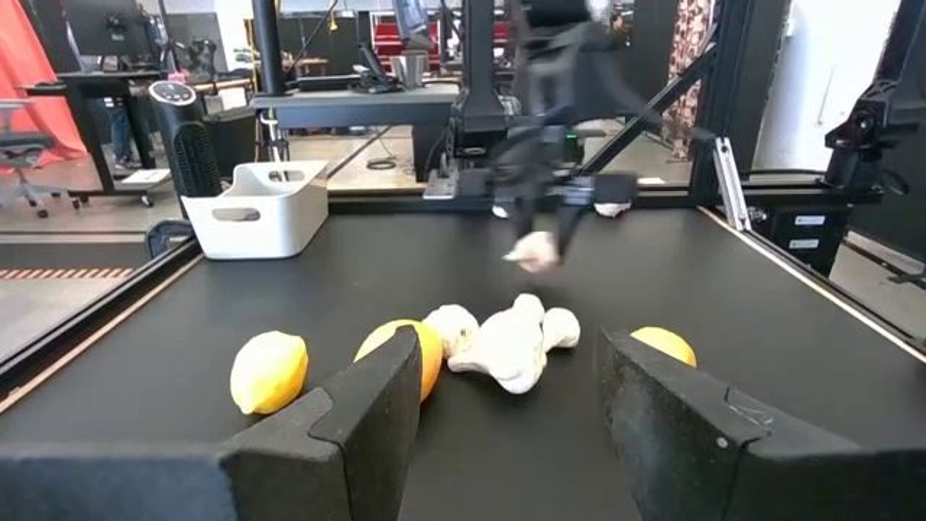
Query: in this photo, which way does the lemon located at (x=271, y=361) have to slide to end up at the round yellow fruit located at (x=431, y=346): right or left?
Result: right
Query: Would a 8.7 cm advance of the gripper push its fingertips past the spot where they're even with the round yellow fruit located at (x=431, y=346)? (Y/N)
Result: N.
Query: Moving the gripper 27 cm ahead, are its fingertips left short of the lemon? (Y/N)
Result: N.
